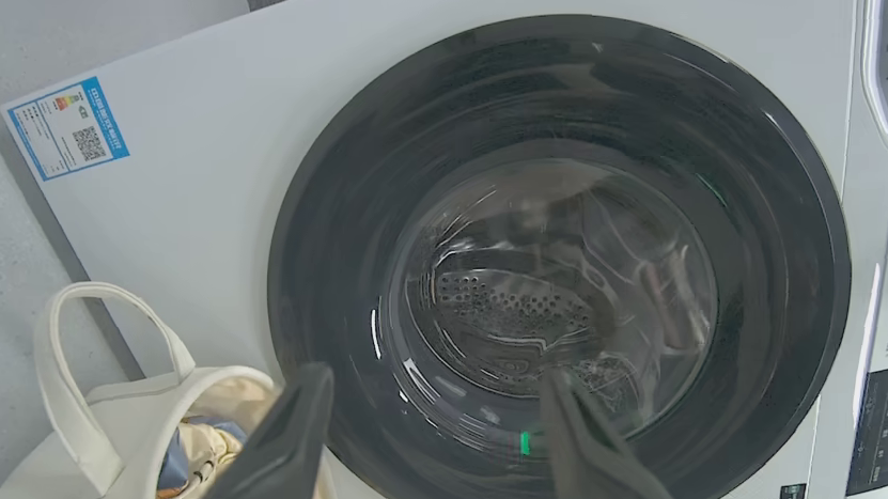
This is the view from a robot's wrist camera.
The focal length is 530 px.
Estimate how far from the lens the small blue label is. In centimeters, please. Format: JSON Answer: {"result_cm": 47.0}
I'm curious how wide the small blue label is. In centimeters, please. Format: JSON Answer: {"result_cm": 6.9}
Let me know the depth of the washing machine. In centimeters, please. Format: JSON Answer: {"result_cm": 41.8}
